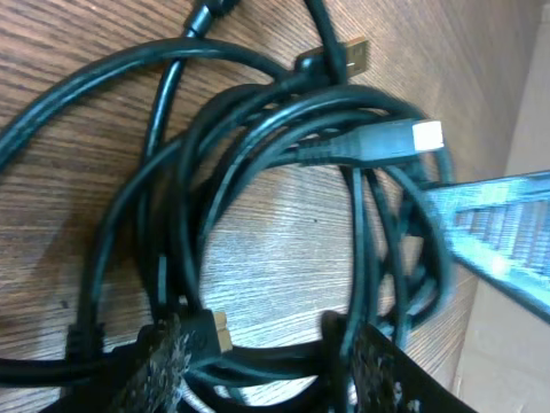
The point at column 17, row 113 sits 0.092 m from the camera.
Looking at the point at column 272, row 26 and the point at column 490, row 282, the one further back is the point at column 272, row 26.
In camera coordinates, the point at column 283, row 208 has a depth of 0.186 m.
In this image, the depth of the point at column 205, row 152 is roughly 0.116 m.
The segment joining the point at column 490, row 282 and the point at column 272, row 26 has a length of 0.130 m.
